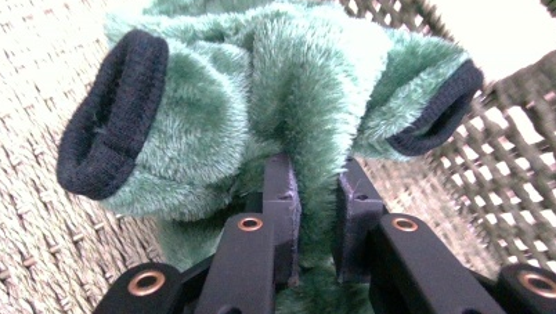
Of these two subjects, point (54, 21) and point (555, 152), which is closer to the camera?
point (555, 152)

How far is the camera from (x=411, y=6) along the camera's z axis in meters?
0.144

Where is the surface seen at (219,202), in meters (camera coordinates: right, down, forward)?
(-0.021, 0.017, 0.110)

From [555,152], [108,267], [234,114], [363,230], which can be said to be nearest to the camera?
[363,230]

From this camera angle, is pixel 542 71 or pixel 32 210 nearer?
pixel 542 71

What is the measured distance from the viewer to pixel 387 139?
0.319ft

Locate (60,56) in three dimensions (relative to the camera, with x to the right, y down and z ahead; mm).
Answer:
(-123, -57, 170)

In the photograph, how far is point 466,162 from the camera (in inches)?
6.48

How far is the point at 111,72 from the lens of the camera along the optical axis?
0.087 meters

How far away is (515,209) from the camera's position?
15.3 centimetres

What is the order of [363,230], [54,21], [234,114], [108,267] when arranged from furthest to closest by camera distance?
[54,21]
[108,267]
[234,114]
[363,230]

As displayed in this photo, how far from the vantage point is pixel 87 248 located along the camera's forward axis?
0.148m

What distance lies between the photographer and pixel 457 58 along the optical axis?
0.091 m

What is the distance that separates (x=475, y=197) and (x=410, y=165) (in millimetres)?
40

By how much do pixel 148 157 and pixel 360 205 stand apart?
2.49 inches

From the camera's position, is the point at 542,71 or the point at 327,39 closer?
the point at 327,39

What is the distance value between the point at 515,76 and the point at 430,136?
2.07 inches

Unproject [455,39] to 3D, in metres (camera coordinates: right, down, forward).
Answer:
(0.081, -0.054, 0.135)

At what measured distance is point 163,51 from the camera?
86mm

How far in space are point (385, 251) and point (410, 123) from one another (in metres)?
0.046

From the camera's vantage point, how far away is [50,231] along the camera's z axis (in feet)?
0.483

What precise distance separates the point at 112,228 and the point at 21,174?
0.174ft

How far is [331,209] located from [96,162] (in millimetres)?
69
